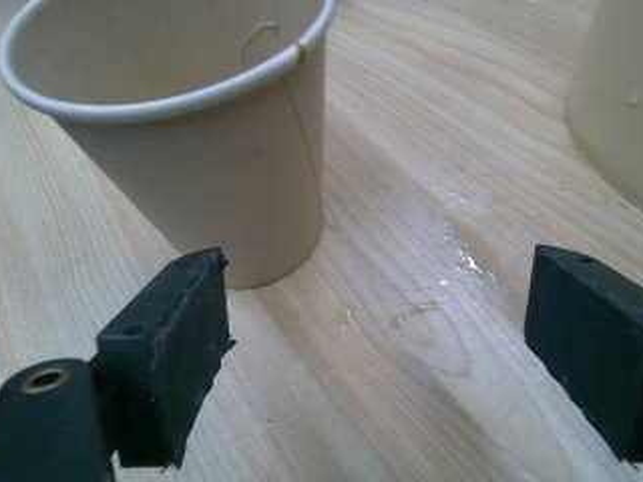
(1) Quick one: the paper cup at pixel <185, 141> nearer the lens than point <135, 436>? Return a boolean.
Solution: False
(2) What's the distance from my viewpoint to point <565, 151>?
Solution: Approximately 17.3 cm.
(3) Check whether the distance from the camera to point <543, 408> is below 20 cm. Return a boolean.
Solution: True
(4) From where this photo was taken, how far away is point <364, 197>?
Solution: Approximately 16.9 cm.
